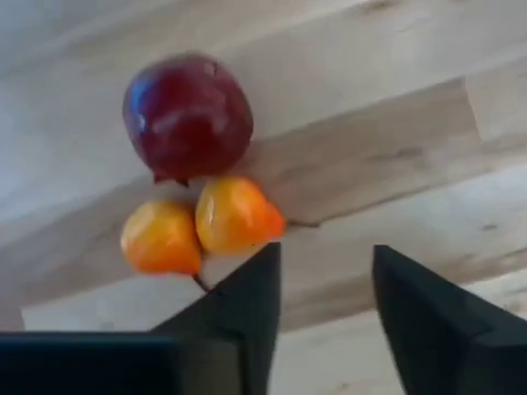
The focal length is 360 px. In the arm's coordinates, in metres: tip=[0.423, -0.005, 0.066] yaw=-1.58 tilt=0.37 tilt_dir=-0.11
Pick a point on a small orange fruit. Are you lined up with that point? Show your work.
Small orange fruit: pixel (161, 248)
Going straight down, the gripper lands at: (310, 244)
Gap right in the picture ≈ -0.061 m
Gap up in the picture ≈ 0.000 m
Picture right, in the arm's axes = (cos(yaw), sin(yaw)) = (cos(-1.58), sin(-1.58)) = (-0.009, -1.000)
Picture up, in the arm's axes = (-sin(yaw), cos(yaw)) = (1.000, -0.009)
Move = gap right × picture right + gap up × picture up = -0.061 × (-0.009, -1.000) + 0.000 × (1.000, -0.009) = (0.001, 0.061) m
Target = tip + move = (0.423, -0.005) + (0.001, 0.061) = (0.424, 0.056) m
Length of the move = √(0.001² + 0.061²) = 0.061 m
Lined up (within 0.02 m)? 0.061 ≥ 0.02, so no
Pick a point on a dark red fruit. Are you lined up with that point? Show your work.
Dark red fruit: pixel (188, 119)
Going straight down, the gripper lands at: (310, 244)
Gap right in the picture ≈ -0.045 m
Gap up in the picture ≈ 0.049 m
Picture right, in the arm's axes = (cos(yaw), sin(yaw)) = (cos(-1.58), sin(-1.58)) = (-0.009, -1.000)
Picture up, in the arm's axes = (-sin(yaw), cos(yaw)) = (1.000, -0.009)
Move = gap right × picture right + gap up × picture up = -0.045 × (-0.009, -1.000) + 0.049 × (1.000, -0.009) = (0.049, 0.045) m
Target = tip + move = (0.423, -0.005) + (0.049, 0.045) = (0.472, 0.040) m
Length of the move = √(0.049² + 0.045²) = 0.067 m
Lined up (within 0.02 m)? 0.067 ≥ 0.02, so no
